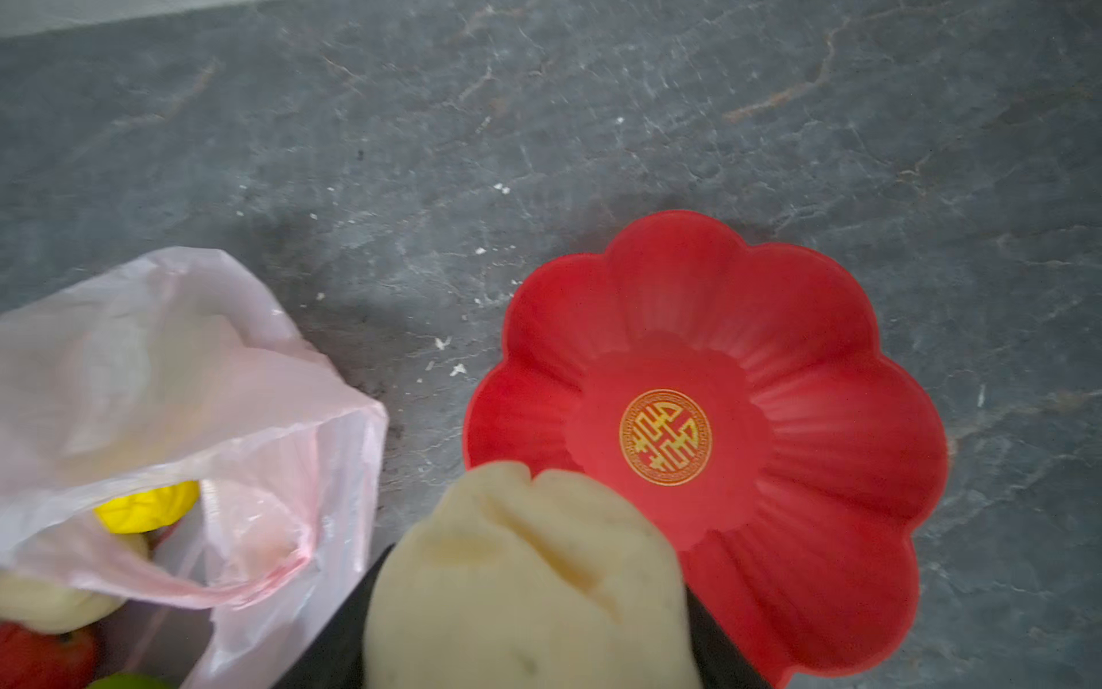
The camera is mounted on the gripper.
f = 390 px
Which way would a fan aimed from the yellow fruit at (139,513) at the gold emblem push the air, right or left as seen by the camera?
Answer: Right
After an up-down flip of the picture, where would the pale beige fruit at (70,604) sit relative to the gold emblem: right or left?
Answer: Left
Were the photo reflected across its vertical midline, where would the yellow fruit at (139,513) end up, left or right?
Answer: Right
